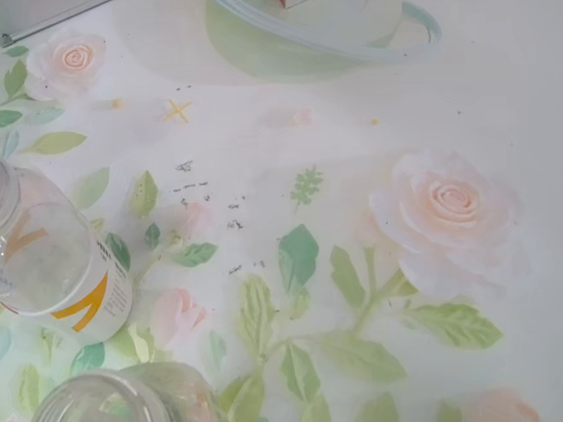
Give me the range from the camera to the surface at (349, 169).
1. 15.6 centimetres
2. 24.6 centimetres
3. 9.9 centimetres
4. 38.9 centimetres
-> 4. 38.9 centimetres
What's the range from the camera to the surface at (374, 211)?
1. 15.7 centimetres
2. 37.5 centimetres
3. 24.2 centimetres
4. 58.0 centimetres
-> 2. 37.5 centimetres
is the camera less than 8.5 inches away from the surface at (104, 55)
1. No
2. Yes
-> 1. No
